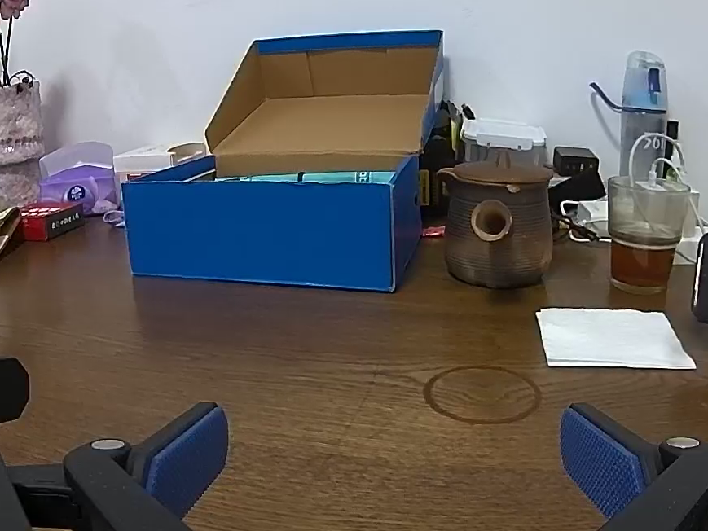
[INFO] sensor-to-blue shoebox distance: 53.8 cm
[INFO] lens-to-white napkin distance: 45.6 cm
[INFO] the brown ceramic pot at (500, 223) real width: 10.0 cm
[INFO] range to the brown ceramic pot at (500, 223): 49.7 cm
